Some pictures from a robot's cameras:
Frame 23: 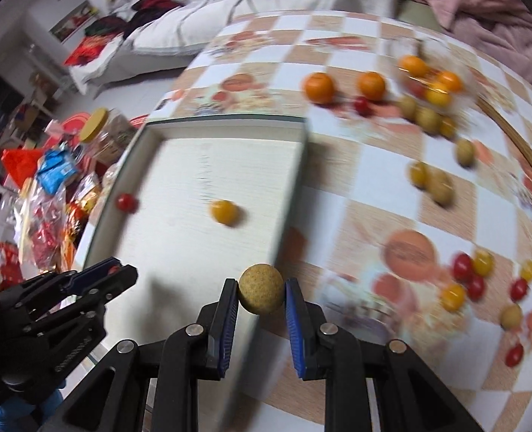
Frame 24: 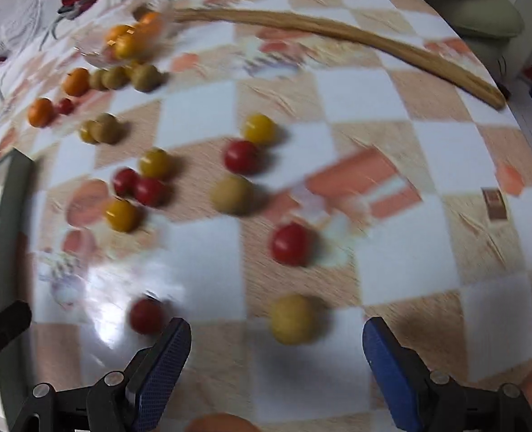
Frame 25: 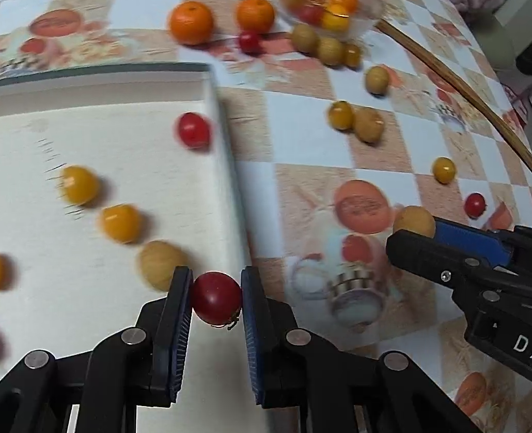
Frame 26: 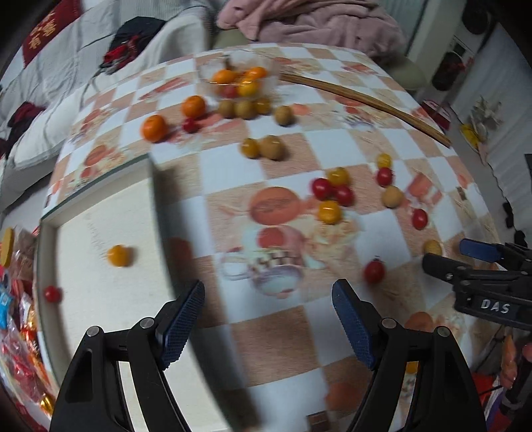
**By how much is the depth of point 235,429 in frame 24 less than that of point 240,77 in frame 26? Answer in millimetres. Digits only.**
134

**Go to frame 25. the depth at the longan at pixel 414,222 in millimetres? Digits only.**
154

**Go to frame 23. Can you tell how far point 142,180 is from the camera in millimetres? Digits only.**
264

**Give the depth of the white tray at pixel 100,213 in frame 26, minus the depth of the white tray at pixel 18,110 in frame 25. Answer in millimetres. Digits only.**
28

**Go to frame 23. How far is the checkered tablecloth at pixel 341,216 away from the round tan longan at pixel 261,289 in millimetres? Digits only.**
108

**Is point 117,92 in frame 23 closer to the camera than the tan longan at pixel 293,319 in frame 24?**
No.

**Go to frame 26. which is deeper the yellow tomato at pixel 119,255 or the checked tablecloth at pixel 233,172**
checked tablecloth

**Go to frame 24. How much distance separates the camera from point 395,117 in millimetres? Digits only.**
187

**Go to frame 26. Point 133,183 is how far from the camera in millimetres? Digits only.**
205

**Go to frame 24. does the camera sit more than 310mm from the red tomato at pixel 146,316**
No.

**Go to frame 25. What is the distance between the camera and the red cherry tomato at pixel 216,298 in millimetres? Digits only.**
113

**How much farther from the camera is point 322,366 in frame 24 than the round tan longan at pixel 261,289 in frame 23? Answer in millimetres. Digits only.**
22

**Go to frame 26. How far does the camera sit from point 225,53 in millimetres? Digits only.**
329

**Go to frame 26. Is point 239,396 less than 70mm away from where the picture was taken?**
No.

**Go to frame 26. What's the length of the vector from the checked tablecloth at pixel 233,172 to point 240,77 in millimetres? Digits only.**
183

